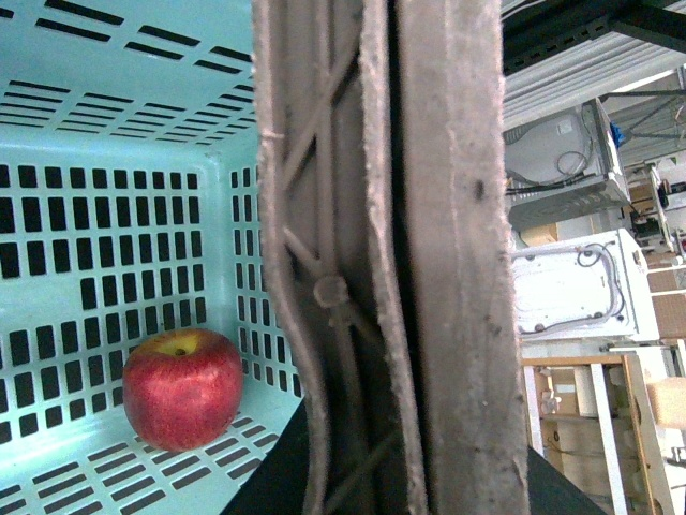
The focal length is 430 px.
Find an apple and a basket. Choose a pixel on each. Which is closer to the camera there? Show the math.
Apple: at (182, 386), depth ~ 26.3 cm
Basket: at (107, 215), depth ~ 29.4 cm
Depths: 26.3 < 29.4
Answer: apple
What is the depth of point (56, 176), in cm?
27.5
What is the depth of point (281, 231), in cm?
8.6
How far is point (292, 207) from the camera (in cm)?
8.6
